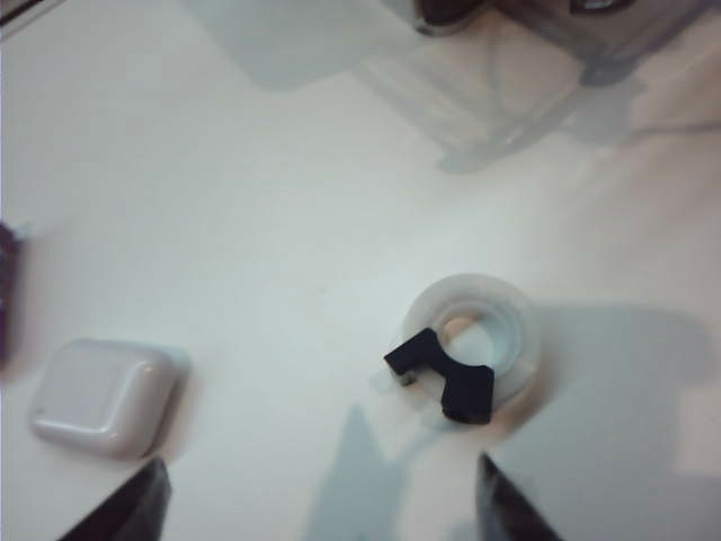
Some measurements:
Input: Check which of point (412, 139) and point (480, 342) is farther from the camera.
Output: point (412, 139)
Input: So how far is the table at (225, 169) from point (69, 194) in inches? Number only.
Output: 3.7
Input: Quick check: how far is point (328, 256) from point (295, 106) in inches? Number only.
Output: 3.7
Input: Is the camera more than 20 in away from the table at (225, 169)? Answer yes or no.
Output: no
Input: Depth to point (295, 106), please. Use inches. Number only.
Output: 10.6
